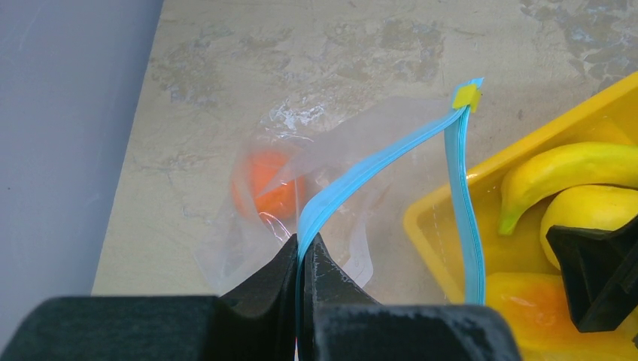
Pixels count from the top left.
how far away is point x=375, y=25 from the camera in this shot
Use meters.

0.392

How far are point x=396, y=110 and point x=384, y=113 from each other (meters)?

0.013

how much farther is point x=247, y=247 compared to point x=334, y=271
Use meters.

0.268

Can you tell if point x=153, y=122 is closer to the camera than point x=396, y=110? Yes or no?

no

Checking: how far is point x=99, y=52 from my camera right now (meters)?

0.411

Please tell me the depth of point x=384, y=113 as seen from the camera. Use meters.

0.365

how far between point x=99, y=52 and point x=334, y=271
Use meters.

0.472

